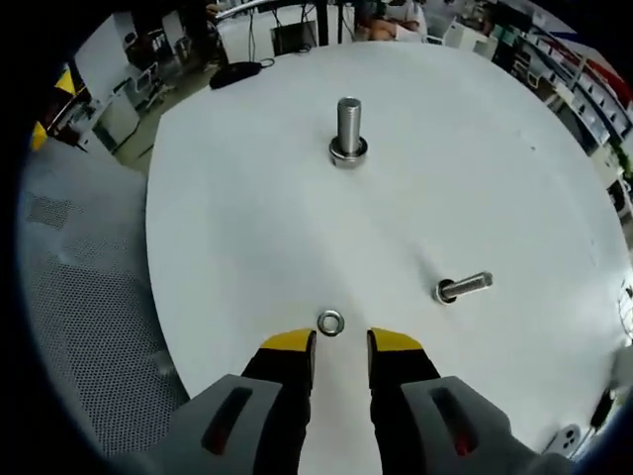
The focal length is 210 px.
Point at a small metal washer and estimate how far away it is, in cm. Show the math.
Position in the image: (330, 324)
Endpoints: (316, 323), (344, 323)
Size in pixels = 344 - 316 = 28 px
Real size: about 2.0 cm
Depth = focal length * real size / size in pixels = 210 * 2.0 / 28 = 15.0 cm
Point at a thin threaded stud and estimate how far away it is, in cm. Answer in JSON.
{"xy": [464, 288], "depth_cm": 10.9}
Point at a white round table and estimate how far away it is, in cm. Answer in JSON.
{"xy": [246, 217], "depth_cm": 17.4}
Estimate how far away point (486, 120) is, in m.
0.235
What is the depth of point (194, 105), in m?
0.274
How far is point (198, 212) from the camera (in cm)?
17.9
